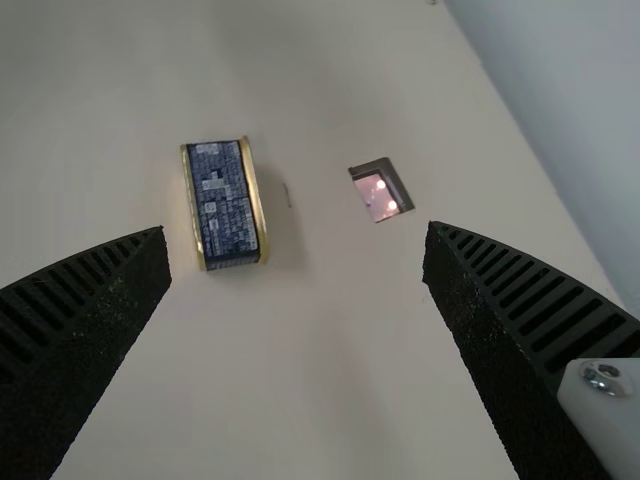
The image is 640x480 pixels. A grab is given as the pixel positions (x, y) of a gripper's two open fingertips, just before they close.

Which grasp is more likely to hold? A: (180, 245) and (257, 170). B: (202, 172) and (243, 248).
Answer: A

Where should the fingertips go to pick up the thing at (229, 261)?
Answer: [[174, 214], [266, 204]]

